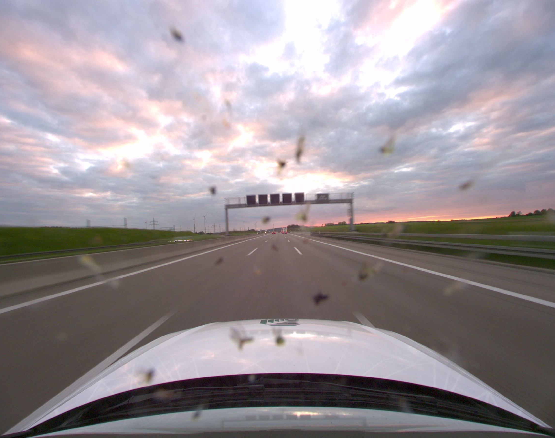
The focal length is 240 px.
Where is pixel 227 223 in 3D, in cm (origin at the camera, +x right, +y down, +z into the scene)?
(-779, 68, 3669)

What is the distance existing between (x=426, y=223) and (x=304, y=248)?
10.7 meters

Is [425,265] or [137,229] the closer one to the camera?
[425,265]

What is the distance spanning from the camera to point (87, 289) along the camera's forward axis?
22.8ft

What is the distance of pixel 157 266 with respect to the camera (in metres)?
11.7

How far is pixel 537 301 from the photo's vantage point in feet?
16.0

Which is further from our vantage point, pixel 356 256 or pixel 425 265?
pixel 356 256

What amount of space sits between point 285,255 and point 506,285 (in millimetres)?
10966

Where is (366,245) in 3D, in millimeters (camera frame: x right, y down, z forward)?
(8878, 2593, 23778)

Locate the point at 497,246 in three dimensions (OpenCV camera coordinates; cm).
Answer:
(966, 119, 1041)

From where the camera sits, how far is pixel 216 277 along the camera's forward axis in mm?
8423

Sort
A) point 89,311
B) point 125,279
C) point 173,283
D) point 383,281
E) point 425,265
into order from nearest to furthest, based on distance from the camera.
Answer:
point 89,311 → point 383,281 → point 173,283 → point 125,279 → point 425,265

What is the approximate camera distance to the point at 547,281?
6564mm

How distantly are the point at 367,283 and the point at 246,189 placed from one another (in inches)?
1210

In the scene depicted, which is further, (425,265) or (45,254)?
(45,254)

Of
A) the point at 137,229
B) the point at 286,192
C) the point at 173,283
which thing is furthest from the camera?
the point at 137,229

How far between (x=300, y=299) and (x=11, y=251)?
34731mm

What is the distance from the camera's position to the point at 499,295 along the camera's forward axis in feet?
17.6

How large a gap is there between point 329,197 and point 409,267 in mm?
28695

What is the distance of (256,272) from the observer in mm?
9319

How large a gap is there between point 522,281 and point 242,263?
1027 centimetres

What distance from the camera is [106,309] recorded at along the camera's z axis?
4954 millimetres

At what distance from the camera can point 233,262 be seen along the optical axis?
12.6 m
